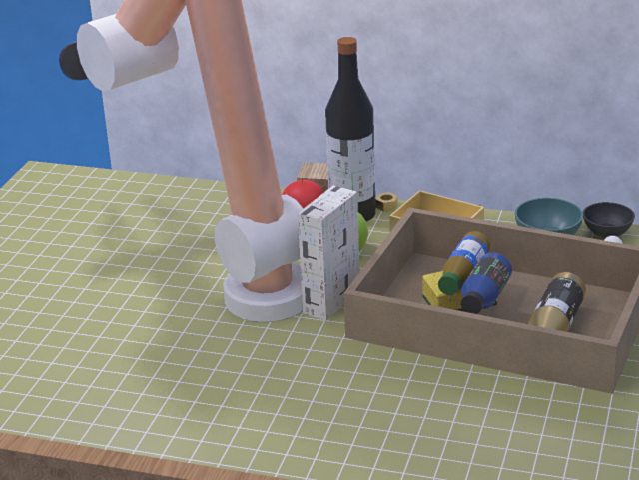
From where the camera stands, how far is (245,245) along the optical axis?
195.1 centimetres

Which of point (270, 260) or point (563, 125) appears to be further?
point (563, 125)

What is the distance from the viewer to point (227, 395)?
1860 millimetres

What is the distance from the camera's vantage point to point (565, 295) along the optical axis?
76.36 inches

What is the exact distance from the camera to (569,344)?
1.819 metres

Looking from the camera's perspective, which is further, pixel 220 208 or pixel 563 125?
pixel 563 125

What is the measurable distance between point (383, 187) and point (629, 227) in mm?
656

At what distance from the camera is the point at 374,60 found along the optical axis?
2.576 metres

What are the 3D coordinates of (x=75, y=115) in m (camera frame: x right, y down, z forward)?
(-0.735, -0.374, 4.192)

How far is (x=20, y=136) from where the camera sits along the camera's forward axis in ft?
13.387

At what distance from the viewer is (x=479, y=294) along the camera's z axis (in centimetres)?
189.9

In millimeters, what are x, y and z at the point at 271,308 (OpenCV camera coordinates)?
(-69, 98, 1994)

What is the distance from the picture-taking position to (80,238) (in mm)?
2243

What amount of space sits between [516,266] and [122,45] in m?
0.671

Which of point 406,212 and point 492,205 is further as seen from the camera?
point 492,205

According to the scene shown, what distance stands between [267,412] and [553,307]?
0.421 meters

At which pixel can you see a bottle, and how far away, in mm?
(351, 132), 2165 mm

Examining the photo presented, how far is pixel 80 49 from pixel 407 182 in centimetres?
90.5
